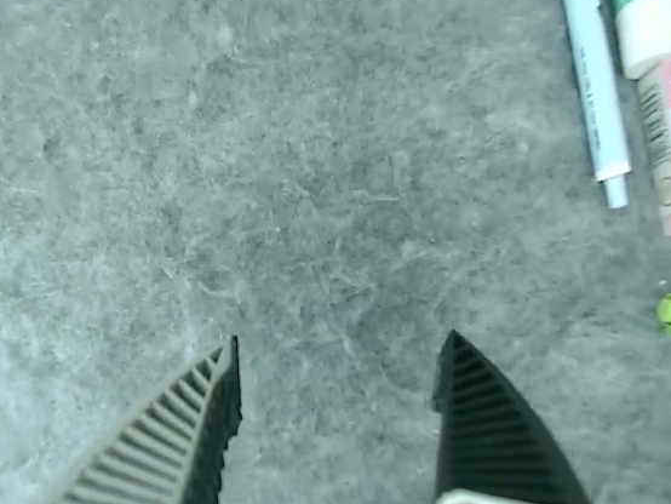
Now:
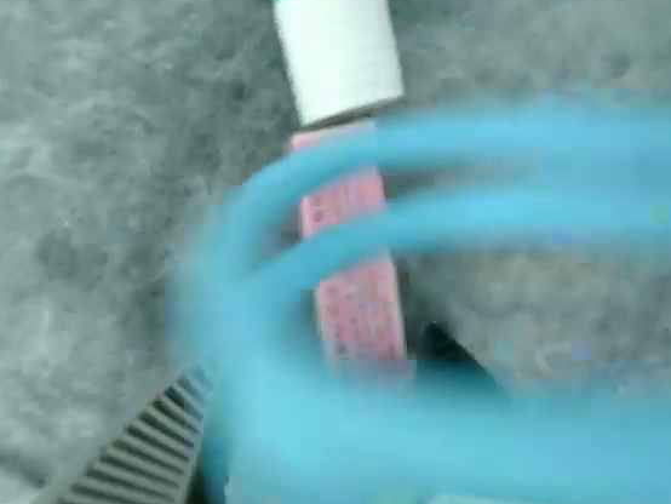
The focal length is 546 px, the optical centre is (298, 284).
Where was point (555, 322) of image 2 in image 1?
out of view
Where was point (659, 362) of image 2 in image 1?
out of view
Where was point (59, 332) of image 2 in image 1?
[476, 159]
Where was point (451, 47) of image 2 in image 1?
out of view
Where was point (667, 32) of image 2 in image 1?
out of view
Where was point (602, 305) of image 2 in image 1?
out of view
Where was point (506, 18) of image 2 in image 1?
out of view
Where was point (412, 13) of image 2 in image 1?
out of view
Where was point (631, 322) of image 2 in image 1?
out of view
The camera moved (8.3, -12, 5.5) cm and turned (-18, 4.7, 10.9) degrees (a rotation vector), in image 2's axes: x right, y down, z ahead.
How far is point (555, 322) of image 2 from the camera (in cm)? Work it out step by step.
Same point in image 1: out of view, so can't triangulate
Depth: about 12.1 cm
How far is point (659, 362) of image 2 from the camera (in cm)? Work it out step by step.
Same point in image 1: out of view, so can't triangulate
Depth: about 12.3 cm
